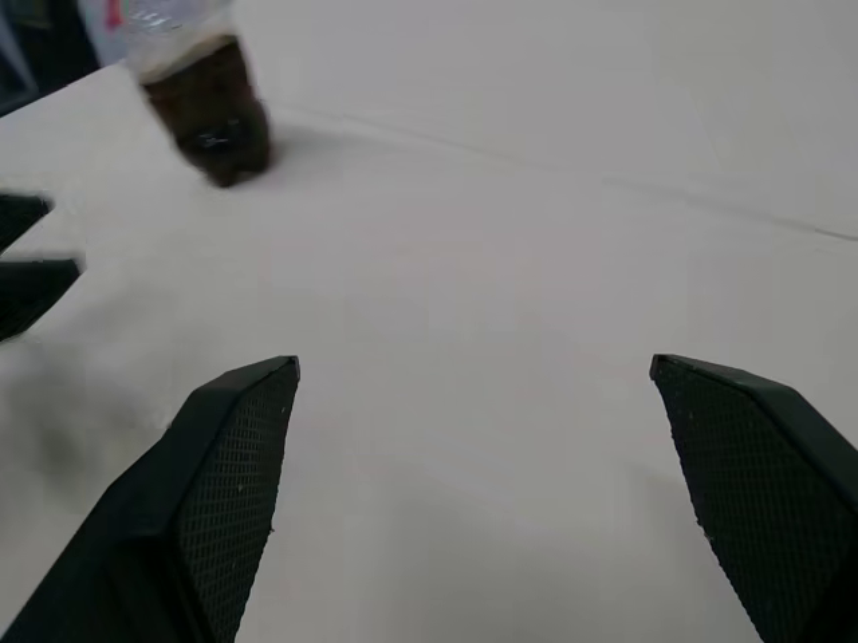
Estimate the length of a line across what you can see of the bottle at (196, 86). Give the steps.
True span ≈ 6.1 cm
Endpoints: (149, 102), (246, 71)
Span in pixels = √((246 − 149)² + (102 − 71)²) = 102 px
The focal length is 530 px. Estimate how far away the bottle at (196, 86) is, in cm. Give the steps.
Distance from the camera = focal length × true span ÷ span in pixels = 530 × 6.1 ÷ 102 = 31.7 cm
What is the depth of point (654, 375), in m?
0.10
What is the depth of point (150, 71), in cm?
30.5
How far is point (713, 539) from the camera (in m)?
0.08
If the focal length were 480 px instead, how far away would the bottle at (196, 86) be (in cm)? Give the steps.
Distance from the camera = focal length × true span ÷ span in pixels = 480 × 6.1 ÷ 102 = 28.7 cm
